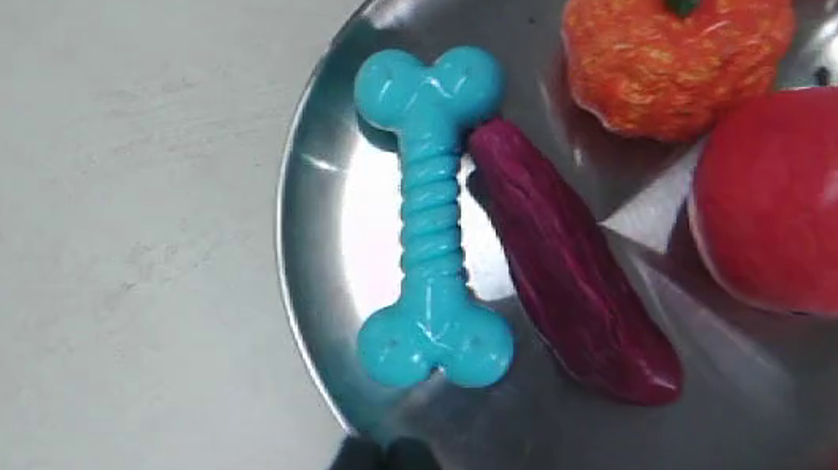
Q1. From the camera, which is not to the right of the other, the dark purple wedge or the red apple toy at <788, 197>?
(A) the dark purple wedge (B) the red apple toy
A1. (A) the dark purple wedge

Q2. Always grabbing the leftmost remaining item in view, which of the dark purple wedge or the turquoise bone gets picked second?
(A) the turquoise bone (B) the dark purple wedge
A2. (B) the dark purple wedge

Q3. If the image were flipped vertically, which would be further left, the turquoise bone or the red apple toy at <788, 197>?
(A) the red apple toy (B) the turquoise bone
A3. (B) the turquoise bone

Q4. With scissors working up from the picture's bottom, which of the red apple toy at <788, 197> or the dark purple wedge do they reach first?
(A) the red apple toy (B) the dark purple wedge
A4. (B) the dark purple wedge

